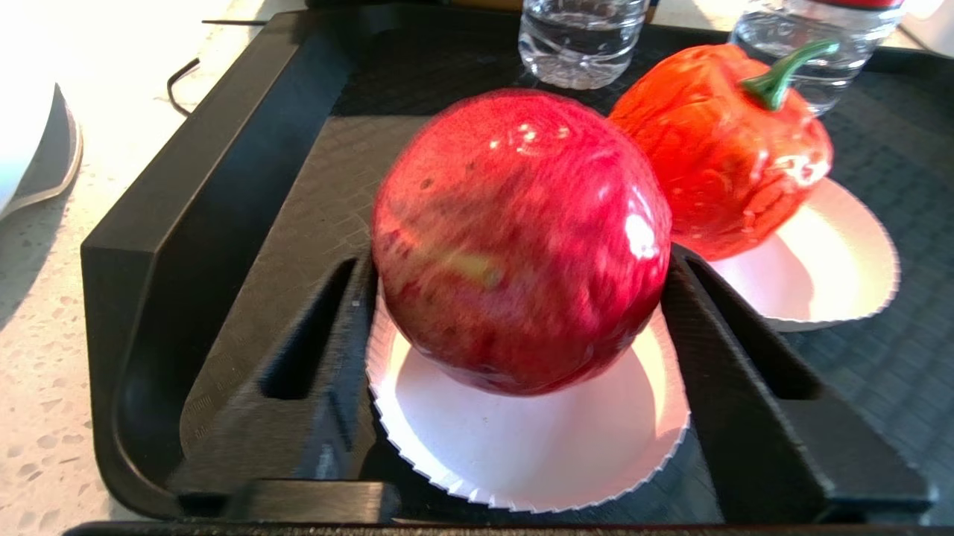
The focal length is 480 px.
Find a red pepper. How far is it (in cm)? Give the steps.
Position in the image: (716, 149)
Edges: (703, 46), (791, 215)
Size in the image = √((791 - 703)² + (215 - 46)²) = 191 px
True size ≈ 6.6 cm
Depth = focal length · true size / size in the image = 480 · 6.6 / 191 = 16.6 cm
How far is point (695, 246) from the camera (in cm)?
17.2
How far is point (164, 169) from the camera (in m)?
0.172
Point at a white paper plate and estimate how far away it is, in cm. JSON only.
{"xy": [522, 447], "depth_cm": 13.7}
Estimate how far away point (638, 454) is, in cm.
13.4
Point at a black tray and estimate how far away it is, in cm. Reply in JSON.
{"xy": [223, 185], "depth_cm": 17.5}
